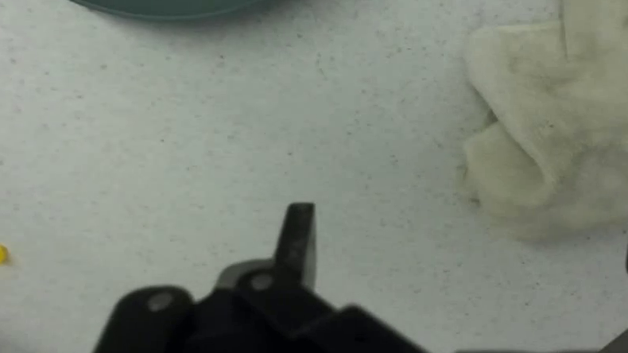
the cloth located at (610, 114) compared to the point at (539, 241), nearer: the cloth located at (610, 114)
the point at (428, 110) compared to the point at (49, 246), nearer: the point at (428, 110)
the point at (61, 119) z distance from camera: 385 mm
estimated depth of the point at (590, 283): 396 mm
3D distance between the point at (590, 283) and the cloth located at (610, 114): 130 mm
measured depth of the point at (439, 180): 370 mm
